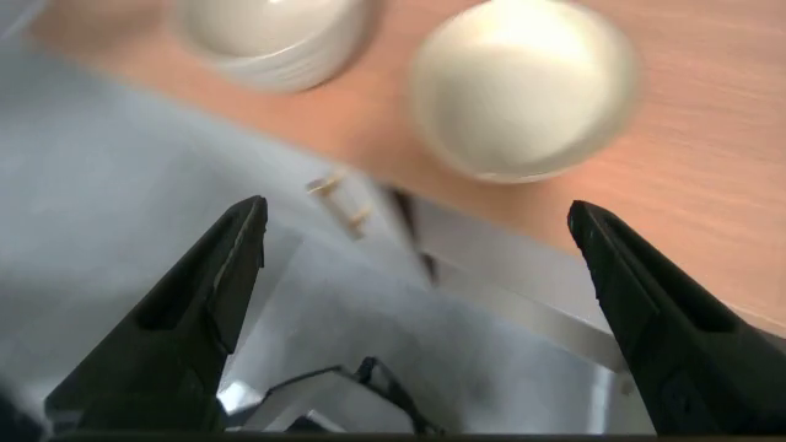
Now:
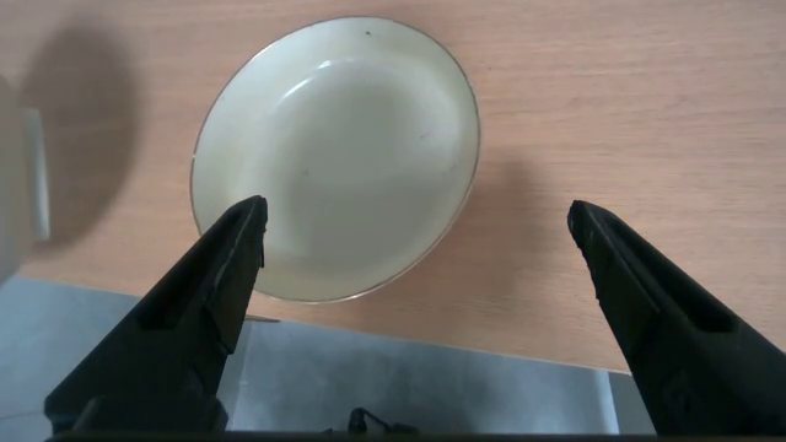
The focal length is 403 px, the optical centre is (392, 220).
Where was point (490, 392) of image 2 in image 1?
[489, 389]
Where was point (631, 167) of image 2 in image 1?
[734, 156]
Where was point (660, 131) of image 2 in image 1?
[764, 137]
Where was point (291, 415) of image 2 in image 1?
[302, 351]
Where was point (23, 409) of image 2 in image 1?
[120, 249]
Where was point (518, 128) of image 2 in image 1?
[652, 108]
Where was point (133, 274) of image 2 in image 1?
[325, 132]
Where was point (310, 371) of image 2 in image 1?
[330, 318]
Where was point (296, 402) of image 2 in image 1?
[310, 341]
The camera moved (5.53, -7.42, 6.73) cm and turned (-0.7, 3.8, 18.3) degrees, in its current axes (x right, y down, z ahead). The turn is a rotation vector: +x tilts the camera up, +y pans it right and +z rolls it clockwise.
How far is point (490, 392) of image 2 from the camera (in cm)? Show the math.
Match in image 1: (489, 389)
Lens distortion: small
Without the rotation = (489, 389) rotated by (0.7, -3.8, -18.3) degrees = (507, 347)
Disparity in y = 347 - 392 = -45 px
Pixels from centre = 347 - 220 = 127 px
Depth = (focal length * move down - pixels from centre * move ahead) / disparity = (403 * (-7.42) - 127 * 6.73) / (-45) = (-2990.26 - 854.71) / (-45) = -3844.97 / (-45) = 85.4 cm
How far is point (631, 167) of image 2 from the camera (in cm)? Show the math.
Match in image 1: (734, 156)
Lens distortion: small
Without the rotation = (734, 156) rotated by (0.7, -3.8, -18.3) degrees = (656, 59)
Disparity in y = 59 - 167 = -108 px
Pixels from centre = 59 - 220 = -161 px
Depth = (focal length * move down - pixels from centre * move ahead) / disparity = (403 * (-7.42) - (-161) * 6.73) / (-108) = (-2990.26 - (-1083.53)) / (-108) = -1906.73 / (-108) = 17.7 cm
